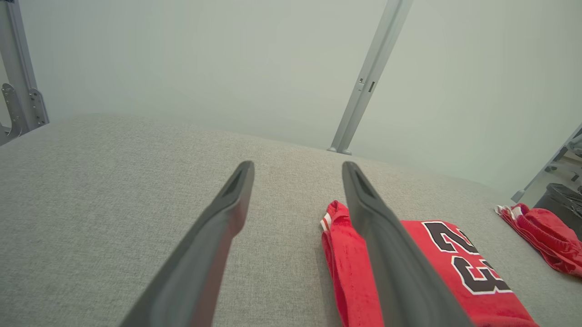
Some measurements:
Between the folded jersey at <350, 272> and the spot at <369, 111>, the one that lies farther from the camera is the spot at <369, 111>.
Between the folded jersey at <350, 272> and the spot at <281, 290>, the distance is 7 cm.
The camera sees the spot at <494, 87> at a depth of 77 cm.
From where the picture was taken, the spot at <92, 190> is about 24 cm away.
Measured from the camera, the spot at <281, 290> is 20 cm away.
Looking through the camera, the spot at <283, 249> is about 24 cm away.
